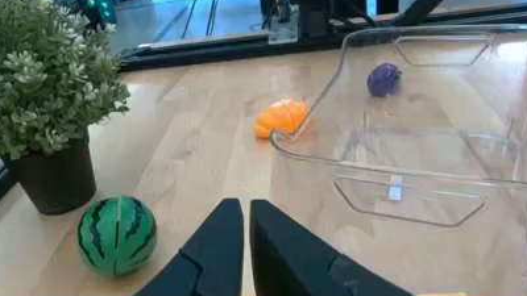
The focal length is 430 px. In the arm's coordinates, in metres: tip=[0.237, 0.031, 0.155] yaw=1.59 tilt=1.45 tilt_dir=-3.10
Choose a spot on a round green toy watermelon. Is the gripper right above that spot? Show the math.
Round green toy watermelon: pixel (116, 237)
Going straight down, the gripper lands: below the image
Offset right in the image ≈ -0.100 m
Offset up in the image ≈ 0.160 m
Image right, in the arm's axes = (cos(yaw), sin(yaw)) = (cos(1.59), sin(1.59)) = (-0.019, 1.000)
Image up, in the arm's axes = (-sin(yaw), cos(yaw)) = (-1.000, -0.019)
Move = offset right · image right + offset up · image up = -0.100 · (-0.019, 1.000) + 0.160 · (-1.000, -0.019) = (-0.158, -0.103) m
New position = tip + move = (0.237, 0.031) + (-0.158, -0.103) = (0.079, -0.072) m
Length of the move = √((-0.158)² + (-0.103)²) = 0.189 m
Lined up (within 0.02 m)? 0.189 ≥ 0.02, so no
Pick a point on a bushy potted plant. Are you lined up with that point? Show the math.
Bushy potted plant: pixel (11, 82)
Going straight down, the gripper lands: below the image
Offset right in the image ≈ -0.166 m
Offset up in the image ≈ 0.222 m
Image right, in the arm's axes = (cos(yaw), sin(yaw)) = (cos(1.59), sin(1.59)) = (-0.019, 1.000)
Image up, in the arm's axes = (-sin(yaw), cos(yaw)) = (-1.000, -0.019)
Move = offset right · image right + offset up · image up = -0.166 · (-0.019, 1.000) + 0.222 · (-1.000, -0.019) = (-0.219, -0.170) m
New position = tip + move = (0.237, 0.031) + (-0.219, -0.170) = (0.018, -0.139) m
Length of the move = √((-0.219)² + (-0.170)²) = 0.277 m
Lined up (within 0.02 m)? 0.277 ≥ 0.02, so no
